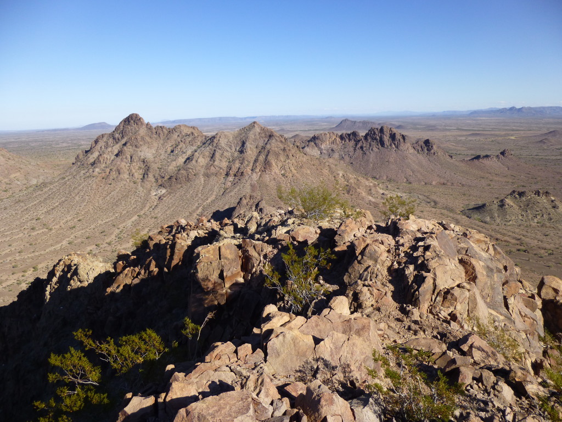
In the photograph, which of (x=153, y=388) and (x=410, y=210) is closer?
(x=153, y=388)

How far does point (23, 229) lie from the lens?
7394 centimetres

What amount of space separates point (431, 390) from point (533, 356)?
830 cm

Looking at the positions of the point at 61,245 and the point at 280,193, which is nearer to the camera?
the point at 280,193

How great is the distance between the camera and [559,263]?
51125 millimetres

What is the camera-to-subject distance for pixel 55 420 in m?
16.3

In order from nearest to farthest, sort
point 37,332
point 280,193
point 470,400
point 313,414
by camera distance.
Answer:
1. point 313,414
2. point 470,400
3. point 37,332
4. point 280,193

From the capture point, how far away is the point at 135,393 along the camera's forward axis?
14.6 meters

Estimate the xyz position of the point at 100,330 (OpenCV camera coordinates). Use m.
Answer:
(-16.22, 10.71, 27.28)

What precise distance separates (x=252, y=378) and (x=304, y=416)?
7.70 ft

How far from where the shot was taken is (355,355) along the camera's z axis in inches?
480

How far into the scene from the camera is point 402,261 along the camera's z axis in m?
19.1

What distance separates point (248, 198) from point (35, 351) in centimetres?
5449

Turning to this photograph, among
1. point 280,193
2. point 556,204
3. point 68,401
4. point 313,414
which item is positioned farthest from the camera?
point 556,204

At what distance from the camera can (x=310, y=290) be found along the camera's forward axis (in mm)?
18219

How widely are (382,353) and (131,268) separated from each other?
86.0ft

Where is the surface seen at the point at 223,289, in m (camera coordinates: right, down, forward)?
(-4.14, 5.63, 21.75)

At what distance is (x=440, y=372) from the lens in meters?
11.9

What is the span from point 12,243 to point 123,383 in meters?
70.0

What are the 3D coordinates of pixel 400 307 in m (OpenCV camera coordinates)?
(6.64, 5.33, 16.83)

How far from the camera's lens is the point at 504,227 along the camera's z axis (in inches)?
2876

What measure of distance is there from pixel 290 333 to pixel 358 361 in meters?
2.91
